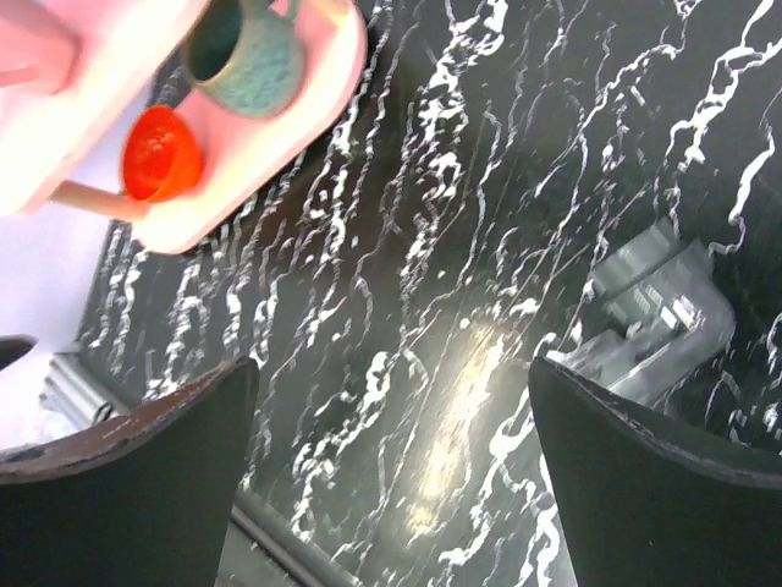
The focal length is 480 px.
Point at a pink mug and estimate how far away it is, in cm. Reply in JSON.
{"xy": [39, 48], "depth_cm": 37.3}
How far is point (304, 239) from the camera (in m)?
0.508
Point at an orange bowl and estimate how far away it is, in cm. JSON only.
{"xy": [161, 155], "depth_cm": 55.5}
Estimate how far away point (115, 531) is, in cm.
7.3
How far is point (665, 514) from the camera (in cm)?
7.1
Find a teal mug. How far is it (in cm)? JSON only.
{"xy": [242, 54], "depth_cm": 42.5}
